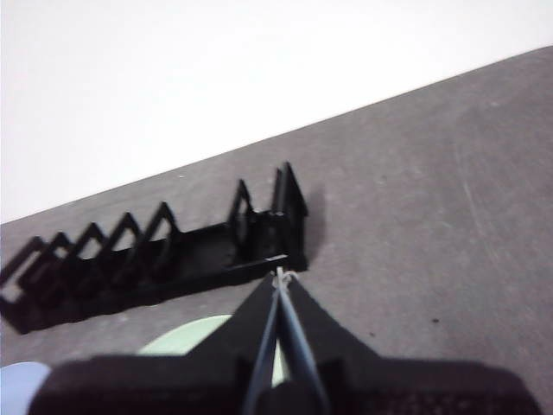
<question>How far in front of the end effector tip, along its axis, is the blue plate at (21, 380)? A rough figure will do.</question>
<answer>20 cm</answer>
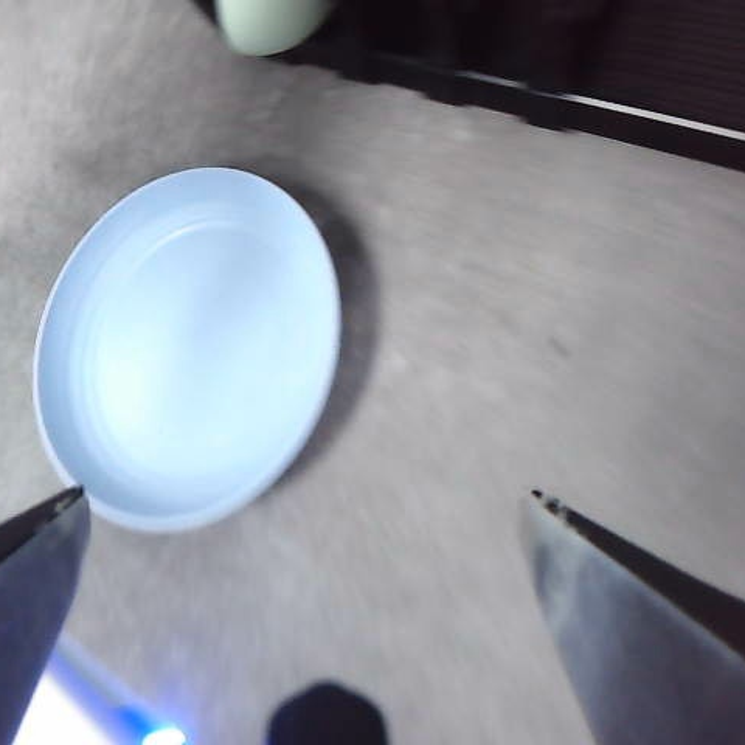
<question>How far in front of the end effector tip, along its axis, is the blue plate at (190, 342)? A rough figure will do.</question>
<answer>26 cm</answer>
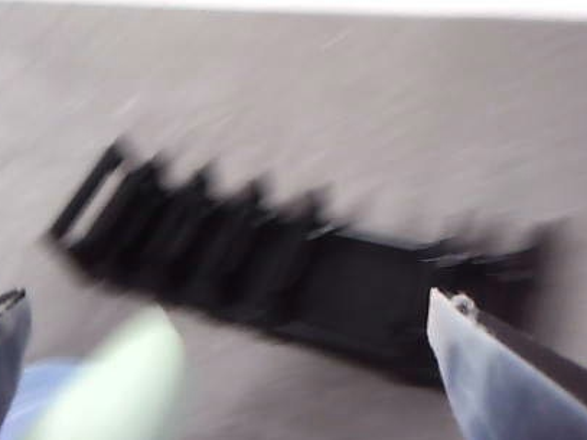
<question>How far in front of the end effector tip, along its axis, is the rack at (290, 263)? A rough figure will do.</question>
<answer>36 cm</answer>
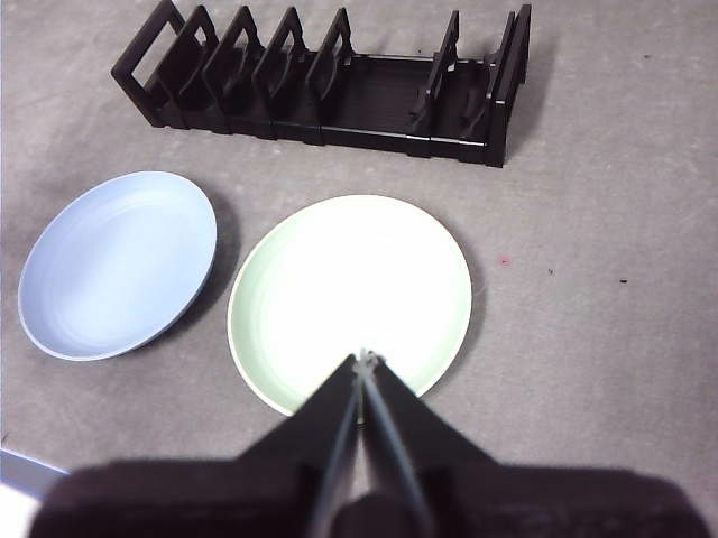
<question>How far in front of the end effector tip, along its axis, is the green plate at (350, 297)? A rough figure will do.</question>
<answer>28 cm</answer>
